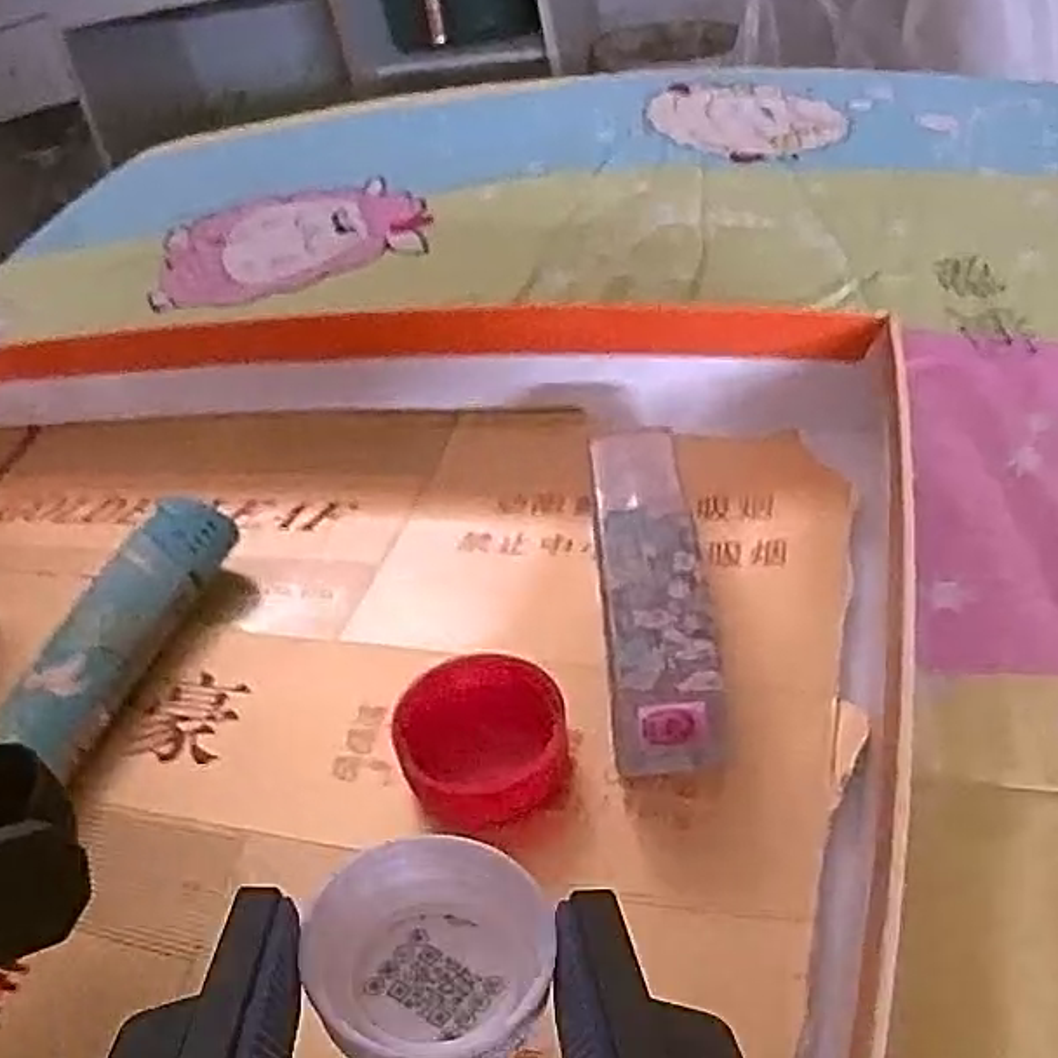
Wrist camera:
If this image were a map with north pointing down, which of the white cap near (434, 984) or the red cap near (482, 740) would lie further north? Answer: the white cap
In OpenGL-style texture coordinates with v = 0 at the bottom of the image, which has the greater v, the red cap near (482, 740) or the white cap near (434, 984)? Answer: the red cap
